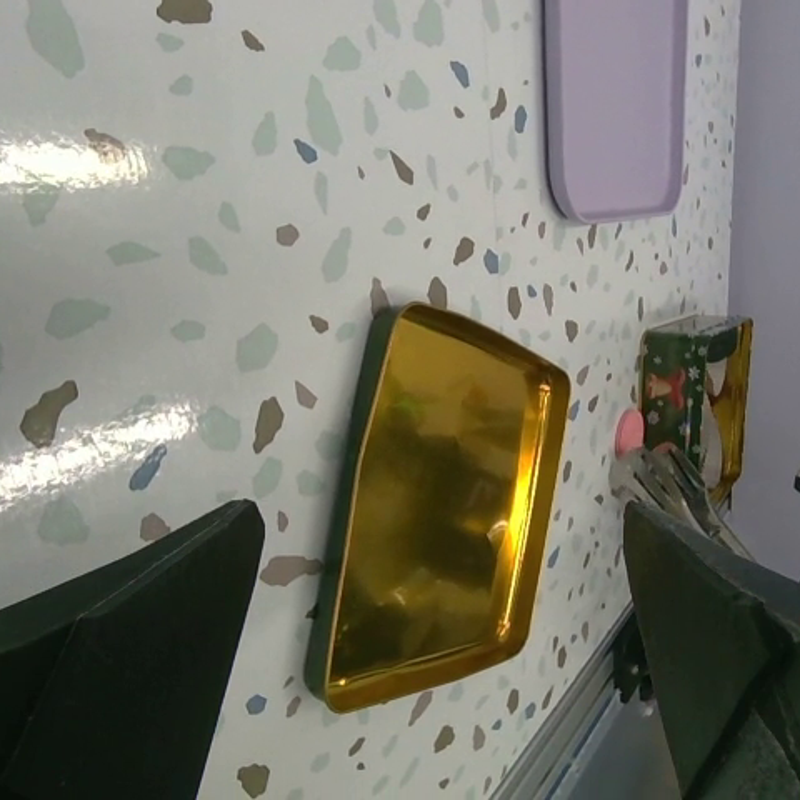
Would you say the small tin at (x=702, y=397) or the square gold tin lid is closer to the gripper's fingertips?
The square gold tin lid.
Advancing 20 centimetres: do the gripper fingertips pass the pink cookie? True or false?
False.
Which way, left or right, should the square gold tin lid be dragged across the image to reach the pink cookie?
Right.
